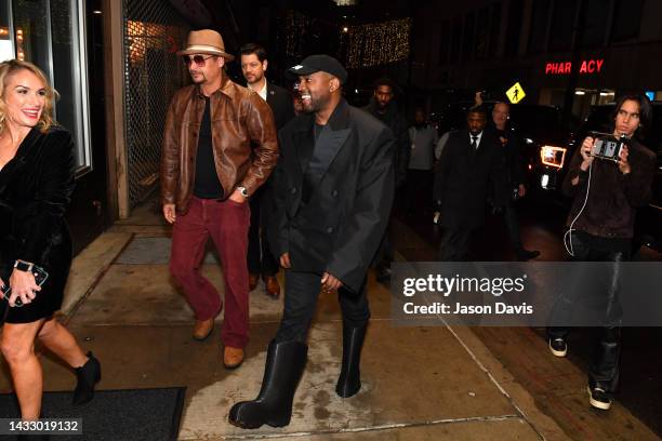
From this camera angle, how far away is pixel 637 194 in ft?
11.7

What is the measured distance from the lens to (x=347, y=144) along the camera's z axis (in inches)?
117

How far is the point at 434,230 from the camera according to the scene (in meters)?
8.52

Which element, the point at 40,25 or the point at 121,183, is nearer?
the point at 40,25

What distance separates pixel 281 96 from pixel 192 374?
101 inches

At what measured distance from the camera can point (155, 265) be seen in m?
5.77

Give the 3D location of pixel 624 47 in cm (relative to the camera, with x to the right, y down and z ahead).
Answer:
(1035, -612, 1986)

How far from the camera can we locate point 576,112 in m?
23.9

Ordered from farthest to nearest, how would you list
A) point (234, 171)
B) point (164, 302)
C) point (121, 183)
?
point (121, 183)
point (164, 302)
point (234, 171)

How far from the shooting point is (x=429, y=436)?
3131 millimetres

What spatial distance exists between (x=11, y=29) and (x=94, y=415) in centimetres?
332

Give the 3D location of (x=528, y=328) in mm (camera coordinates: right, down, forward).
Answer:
(1720, 938, 4906)

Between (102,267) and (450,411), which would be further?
(102,267)

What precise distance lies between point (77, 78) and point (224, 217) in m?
3.60

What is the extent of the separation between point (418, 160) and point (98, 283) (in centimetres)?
557

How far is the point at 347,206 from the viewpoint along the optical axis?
3016 millimetres

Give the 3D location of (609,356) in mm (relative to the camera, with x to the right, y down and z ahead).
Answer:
(1820, 887, 3680)

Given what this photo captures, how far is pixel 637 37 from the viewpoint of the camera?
19359 millimetres

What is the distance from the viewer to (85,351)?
3.89 meters

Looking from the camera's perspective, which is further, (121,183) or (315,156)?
(121,183)

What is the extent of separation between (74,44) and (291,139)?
4.24m

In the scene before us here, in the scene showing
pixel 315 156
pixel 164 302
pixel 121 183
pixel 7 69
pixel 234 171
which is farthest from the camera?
pixel 121 183

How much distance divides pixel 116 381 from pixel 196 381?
50cm
